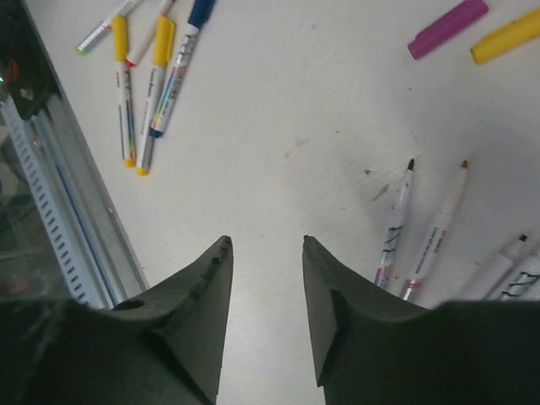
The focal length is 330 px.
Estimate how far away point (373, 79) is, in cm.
21.6
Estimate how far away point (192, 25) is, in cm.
26.7
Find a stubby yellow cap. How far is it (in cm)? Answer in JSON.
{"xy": [119, 20], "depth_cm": 30.3}
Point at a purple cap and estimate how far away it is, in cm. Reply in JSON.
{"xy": [460, 17], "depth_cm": 18.3}
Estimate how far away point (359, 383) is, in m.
0.07
